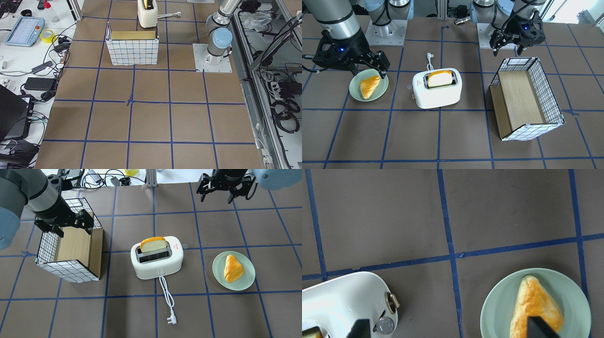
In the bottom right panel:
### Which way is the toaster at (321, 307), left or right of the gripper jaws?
left

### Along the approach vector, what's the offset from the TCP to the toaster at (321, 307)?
about 165mm

